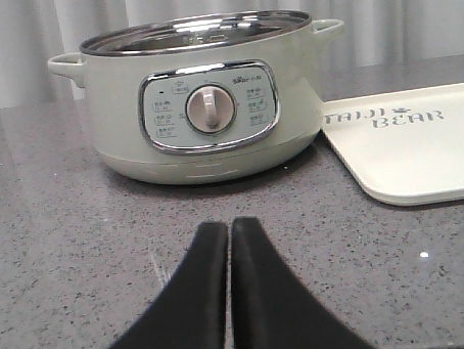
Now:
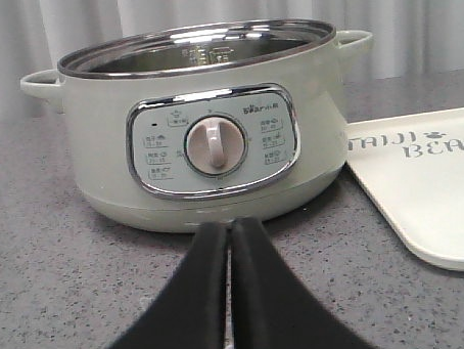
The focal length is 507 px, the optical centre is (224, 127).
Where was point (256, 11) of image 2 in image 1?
[249, 6]
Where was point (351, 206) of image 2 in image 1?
[323, 164]
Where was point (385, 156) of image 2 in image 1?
[357, 127]
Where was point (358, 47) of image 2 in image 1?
[331, 32]
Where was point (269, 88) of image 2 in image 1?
[254, 63]
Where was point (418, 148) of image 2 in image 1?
[385, 121]
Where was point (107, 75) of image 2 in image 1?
[122, 53]
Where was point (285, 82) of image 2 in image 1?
[267, 58]
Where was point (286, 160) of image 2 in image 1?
[268, 122]
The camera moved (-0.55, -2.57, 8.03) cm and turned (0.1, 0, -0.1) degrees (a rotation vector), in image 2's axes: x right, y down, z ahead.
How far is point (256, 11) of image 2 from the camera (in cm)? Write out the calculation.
Match in image 1: (249, 6)
Lens distortion: small
Without the rotation = (249, 6) rotated by (-0.1, 0, 0.1) degrees = (249, 7)
Shift in x = 249 - 256 = -7 px, too small to triangulate
Depth ~ 79.0 cm
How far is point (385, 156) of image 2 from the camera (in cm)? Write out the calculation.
Match in image 1: (357, 127)
Lens distortion: small
Without the rotation = (357, 127) rotated by (-0.1, 0, 0.1) degrees = (357, 128)
Shift in x = 357 - 385 = -28 px
Pixels from centre = 357 - 224 = 133 px
Depth = (focal length * move right - pixels from centre * move ahead) / shift = (507 * (-0.55) - 133 * 8.03) / (-28) = (-278.85 - 1067.99) / (-28) = -1346.84 / (-28) = 48.1 cm
